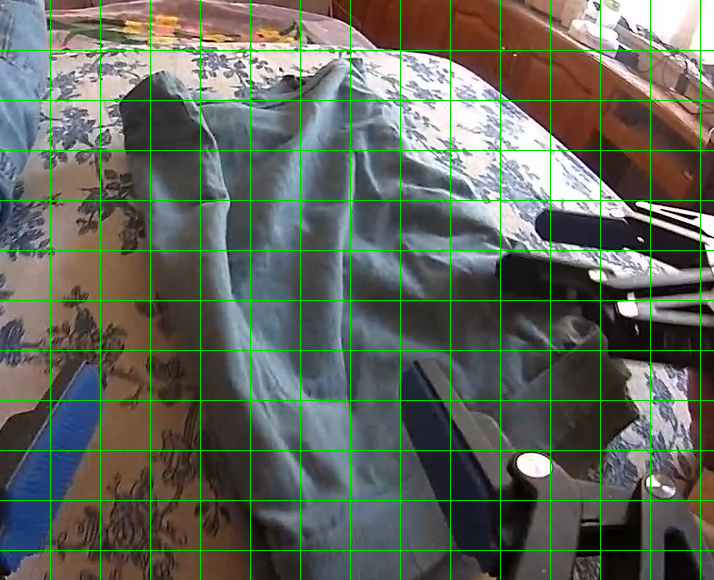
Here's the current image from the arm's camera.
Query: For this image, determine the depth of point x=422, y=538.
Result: Close to 5.5 inches.
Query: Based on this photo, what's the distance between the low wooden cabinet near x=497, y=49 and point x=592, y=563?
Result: Close to 65.2 inches.
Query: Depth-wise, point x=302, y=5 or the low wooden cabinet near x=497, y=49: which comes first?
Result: The low wooden cabinet near x=497, y=49.
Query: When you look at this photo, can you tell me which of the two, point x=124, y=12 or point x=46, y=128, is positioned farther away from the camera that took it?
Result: Point x=124, y=12 sits farther back.
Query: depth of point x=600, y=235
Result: That's 9.4 inches.
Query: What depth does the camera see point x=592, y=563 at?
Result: Around 6.4 inches.
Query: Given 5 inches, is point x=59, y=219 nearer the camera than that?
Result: No
